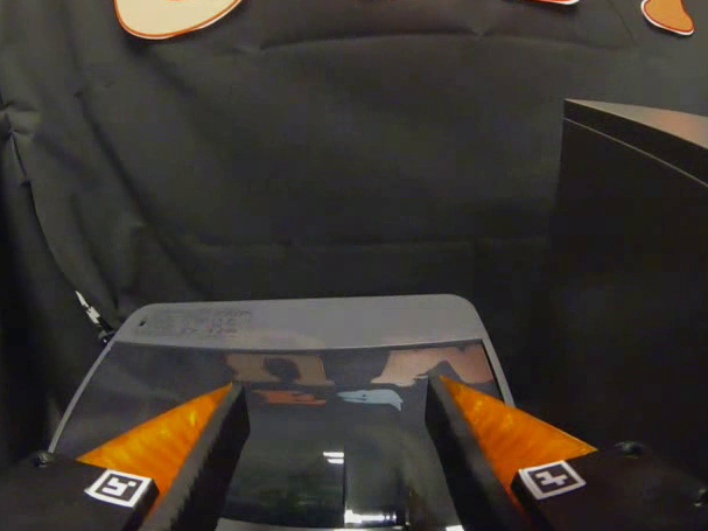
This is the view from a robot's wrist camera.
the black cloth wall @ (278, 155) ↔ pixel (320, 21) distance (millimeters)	252
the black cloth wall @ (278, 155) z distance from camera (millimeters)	560
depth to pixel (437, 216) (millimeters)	608
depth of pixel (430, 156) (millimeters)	550
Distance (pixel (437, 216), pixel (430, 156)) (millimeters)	116
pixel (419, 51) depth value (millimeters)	451
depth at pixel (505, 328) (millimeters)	746
